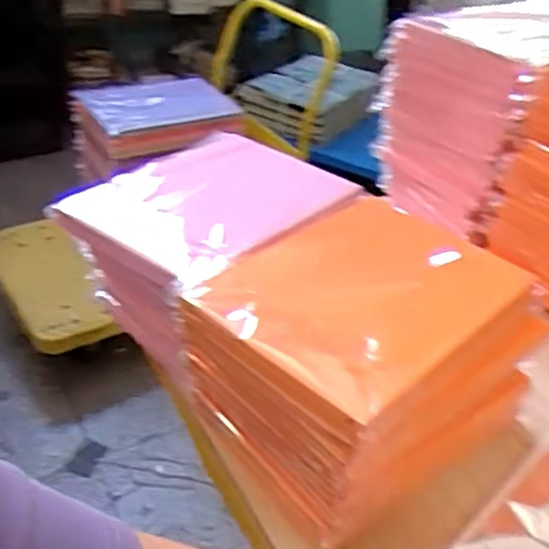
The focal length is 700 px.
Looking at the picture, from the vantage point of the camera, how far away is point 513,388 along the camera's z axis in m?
0.748

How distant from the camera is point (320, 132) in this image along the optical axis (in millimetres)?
2531

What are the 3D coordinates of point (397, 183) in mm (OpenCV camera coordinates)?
(198, -147, 1126)

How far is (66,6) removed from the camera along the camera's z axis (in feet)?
7.233

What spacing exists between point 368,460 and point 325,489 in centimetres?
6.8

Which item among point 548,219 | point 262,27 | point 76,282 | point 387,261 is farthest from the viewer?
point 262,27

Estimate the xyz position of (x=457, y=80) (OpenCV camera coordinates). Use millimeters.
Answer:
(240, -254, 908)

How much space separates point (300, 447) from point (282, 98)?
2.057 m

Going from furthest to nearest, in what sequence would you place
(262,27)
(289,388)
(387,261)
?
(262,27) > (387,261) > (289,388)

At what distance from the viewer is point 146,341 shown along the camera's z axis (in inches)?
31.72

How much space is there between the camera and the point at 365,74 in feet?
8.160

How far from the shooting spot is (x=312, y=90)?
2534mm

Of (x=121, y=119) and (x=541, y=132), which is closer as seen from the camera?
(x=541, y=132)

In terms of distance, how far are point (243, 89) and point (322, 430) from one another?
2.144 m

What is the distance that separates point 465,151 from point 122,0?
1.658 meters

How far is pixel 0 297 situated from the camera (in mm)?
1966

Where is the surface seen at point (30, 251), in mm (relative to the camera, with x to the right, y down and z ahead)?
(-627, -60, 1788)

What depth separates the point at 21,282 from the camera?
70.82 inches

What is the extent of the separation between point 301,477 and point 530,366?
330mm

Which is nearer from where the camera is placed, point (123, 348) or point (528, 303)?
point (528, 303)

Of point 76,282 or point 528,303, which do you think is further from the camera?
point 76,282

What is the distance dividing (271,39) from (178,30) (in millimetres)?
398

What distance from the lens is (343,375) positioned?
54.0 centimetres
